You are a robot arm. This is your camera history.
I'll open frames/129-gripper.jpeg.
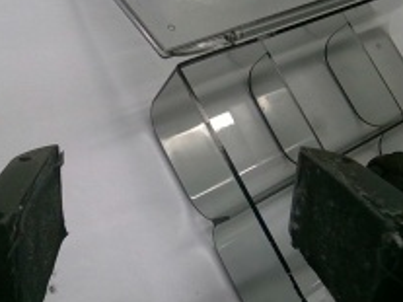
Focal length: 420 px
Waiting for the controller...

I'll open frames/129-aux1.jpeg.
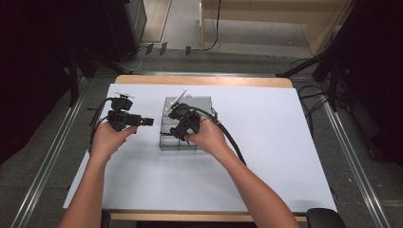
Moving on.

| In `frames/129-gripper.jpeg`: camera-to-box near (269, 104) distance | 229 millimeters |
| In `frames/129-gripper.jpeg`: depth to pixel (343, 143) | 243 millimeters |
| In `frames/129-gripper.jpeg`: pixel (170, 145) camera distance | 188 millimeters |
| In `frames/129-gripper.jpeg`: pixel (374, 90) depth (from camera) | 266 millimeters |
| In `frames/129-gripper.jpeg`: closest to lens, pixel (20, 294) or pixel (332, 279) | pixel (20, 294) |
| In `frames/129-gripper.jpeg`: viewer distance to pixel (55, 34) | 192 millimeters |
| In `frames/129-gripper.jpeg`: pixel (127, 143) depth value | 190 millimeters |
